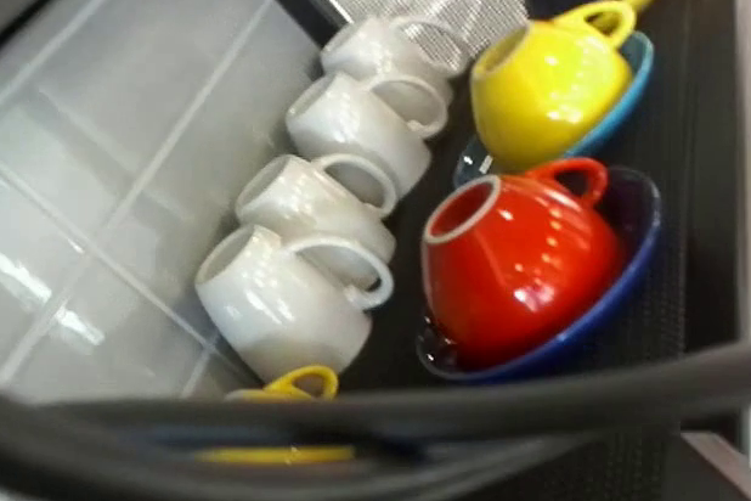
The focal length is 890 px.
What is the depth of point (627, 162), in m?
0.478
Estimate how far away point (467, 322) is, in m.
0.420
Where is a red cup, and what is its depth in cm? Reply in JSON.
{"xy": [520, 247], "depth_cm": 39.9}
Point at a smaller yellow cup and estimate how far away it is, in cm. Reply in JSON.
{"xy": [315, 377], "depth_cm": 54.2}
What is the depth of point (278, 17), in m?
0.815
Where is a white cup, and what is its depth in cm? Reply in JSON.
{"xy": [287, 314], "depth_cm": 56.5}
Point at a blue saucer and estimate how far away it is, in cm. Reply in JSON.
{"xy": [633, 201], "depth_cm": 41.8}
